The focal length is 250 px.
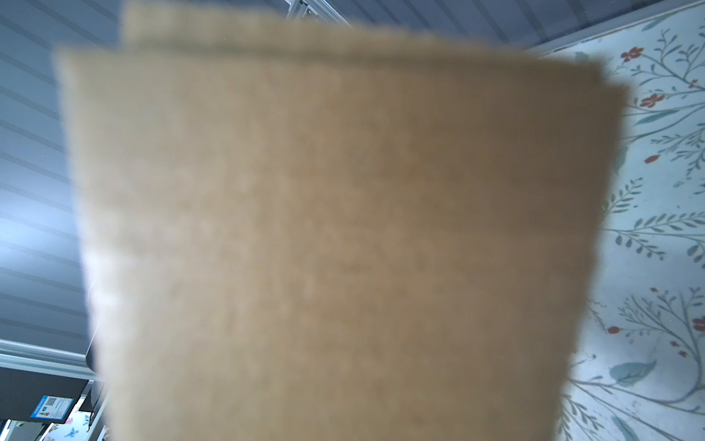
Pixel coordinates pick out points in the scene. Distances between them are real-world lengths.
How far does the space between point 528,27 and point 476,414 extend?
592 millimetres

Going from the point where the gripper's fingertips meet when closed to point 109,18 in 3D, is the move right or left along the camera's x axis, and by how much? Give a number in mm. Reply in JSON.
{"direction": "left", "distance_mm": 473}

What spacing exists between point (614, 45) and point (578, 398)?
0.395m

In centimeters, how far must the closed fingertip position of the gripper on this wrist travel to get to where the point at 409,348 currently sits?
5.4

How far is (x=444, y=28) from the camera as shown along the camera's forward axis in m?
0.519

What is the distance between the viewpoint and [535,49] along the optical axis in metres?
0.436

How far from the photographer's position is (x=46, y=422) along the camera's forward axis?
0.690 m

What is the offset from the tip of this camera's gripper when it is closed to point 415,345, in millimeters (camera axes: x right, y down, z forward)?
(16, -26, -45)

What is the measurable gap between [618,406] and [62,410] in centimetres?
118.5

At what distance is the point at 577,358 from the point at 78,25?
934 mm

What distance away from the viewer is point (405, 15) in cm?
53.7

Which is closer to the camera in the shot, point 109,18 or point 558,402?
point 558,402

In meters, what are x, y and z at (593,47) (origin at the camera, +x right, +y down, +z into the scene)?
(0.348, -0.214, 0.339)

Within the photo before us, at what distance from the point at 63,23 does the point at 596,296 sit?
3.095 feet

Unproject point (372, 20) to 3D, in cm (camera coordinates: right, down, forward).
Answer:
(8.2, -43.9, 60.1)

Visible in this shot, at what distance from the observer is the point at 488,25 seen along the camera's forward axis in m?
0.463

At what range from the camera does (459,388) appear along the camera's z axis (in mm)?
50

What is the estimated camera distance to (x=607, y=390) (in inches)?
8.39

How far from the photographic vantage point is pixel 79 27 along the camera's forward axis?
500mm

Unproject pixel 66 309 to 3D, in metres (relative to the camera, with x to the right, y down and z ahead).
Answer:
(-0.665, 0.219, 0.603)

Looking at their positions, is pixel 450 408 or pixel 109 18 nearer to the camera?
pixel 450 408

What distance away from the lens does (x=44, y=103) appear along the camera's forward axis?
1.655ft
